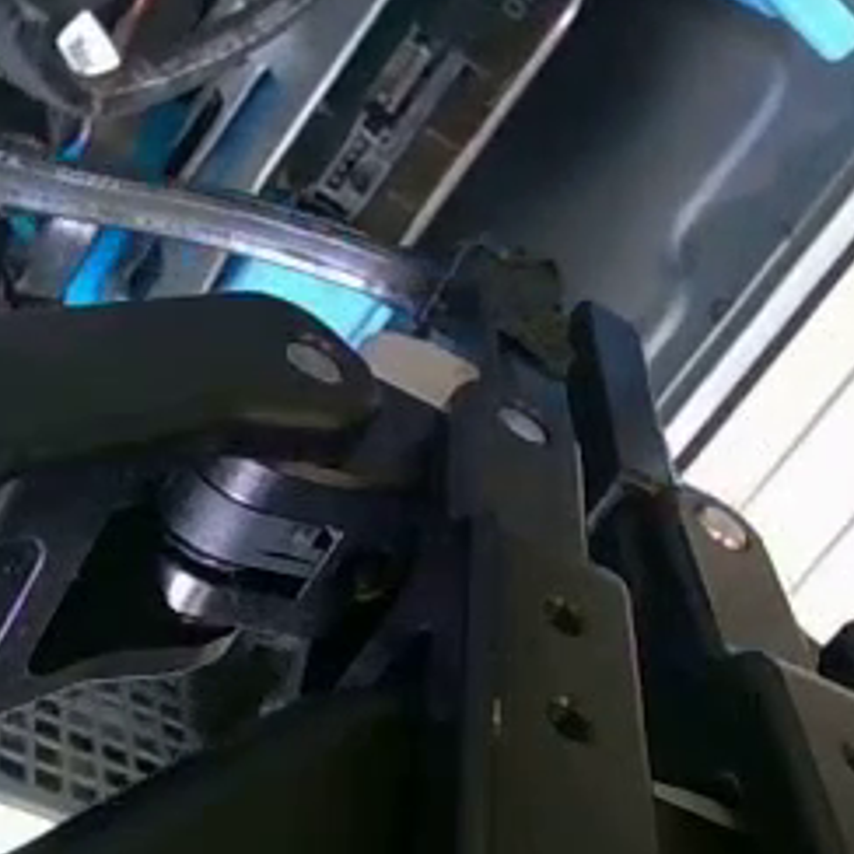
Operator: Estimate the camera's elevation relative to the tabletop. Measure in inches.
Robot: 13.0
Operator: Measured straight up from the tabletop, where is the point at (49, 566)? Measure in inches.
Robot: 9.7
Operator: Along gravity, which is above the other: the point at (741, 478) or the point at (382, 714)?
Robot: point at (382, 714)
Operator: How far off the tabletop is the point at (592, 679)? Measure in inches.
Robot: 10.4
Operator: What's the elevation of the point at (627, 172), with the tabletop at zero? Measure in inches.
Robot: 3.9
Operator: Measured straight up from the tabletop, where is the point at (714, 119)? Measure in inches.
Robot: 4.3
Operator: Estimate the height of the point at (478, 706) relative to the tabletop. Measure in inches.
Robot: 10.6
